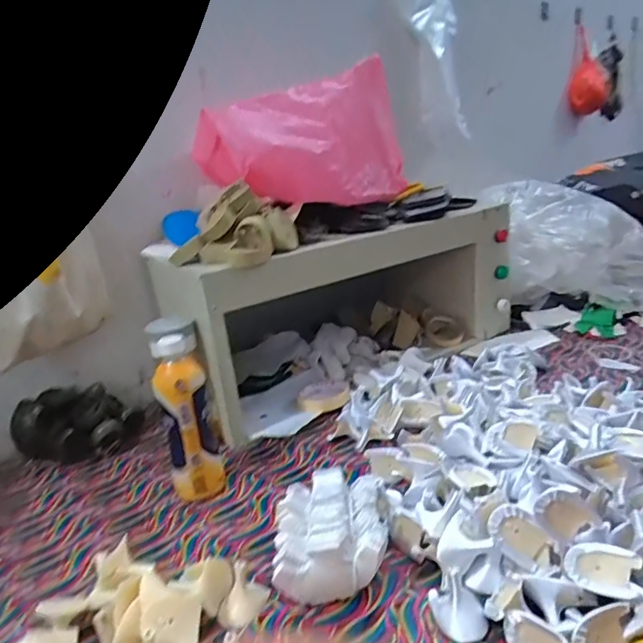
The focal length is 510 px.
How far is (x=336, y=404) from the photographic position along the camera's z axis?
0.84 m

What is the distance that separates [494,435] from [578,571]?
0.18 m

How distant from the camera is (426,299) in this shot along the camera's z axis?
3.764 ft

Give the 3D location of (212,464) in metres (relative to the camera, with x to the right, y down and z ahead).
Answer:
(-0.144, 0.189, 0.675)

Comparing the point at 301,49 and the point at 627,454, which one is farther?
the point at 301,49

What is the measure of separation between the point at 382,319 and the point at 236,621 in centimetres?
71.7

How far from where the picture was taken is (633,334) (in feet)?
3.43

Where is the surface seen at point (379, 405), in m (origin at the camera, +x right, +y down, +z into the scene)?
(0.091, 0.131, 0.798)

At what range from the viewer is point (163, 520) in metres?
0.65

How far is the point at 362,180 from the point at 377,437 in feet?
1.51

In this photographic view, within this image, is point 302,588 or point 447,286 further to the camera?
point 447,286

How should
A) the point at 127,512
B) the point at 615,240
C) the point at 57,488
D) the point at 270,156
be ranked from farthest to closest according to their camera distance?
the point at 615,240 > the point at 270,156 > the point at 57,488 > the point at 127,512

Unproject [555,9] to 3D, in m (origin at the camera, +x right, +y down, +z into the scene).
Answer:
(0.750, -1.000, 1.639)

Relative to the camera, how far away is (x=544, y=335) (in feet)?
3.60

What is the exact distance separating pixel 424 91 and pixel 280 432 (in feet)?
3.28

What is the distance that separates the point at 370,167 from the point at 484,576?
693 millimetres

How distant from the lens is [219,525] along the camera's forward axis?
24.49 inches

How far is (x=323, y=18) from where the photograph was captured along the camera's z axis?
1.18m

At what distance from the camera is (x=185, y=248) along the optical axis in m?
0.80

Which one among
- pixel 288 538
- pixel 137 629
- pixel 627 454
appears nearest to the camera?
pixel 137 629

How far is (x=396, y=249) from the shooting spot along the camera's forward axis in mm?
921

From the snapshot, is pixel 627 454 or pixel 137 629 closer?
pixel 137 629

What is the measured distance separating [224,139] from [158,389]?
42.4cm
